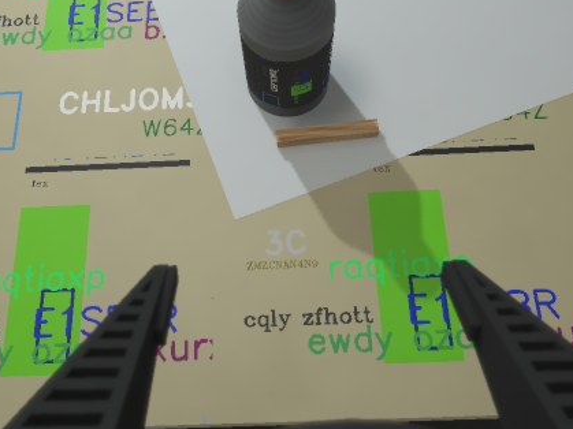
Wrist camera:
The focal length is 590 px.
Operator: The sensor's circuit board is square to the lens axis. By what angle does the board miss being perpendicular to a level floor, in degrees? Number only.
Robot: 72
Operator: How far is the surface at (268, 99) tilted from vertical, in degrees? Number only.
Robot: 0
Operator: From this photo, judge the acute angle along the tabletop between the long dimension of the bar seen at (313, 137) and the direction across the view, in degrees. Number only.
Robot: 6
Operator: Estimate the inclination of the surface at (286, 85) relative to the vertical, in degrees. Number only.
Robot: 0
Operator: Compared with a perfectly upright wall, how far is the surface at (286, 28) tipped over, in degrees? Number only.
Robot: 38
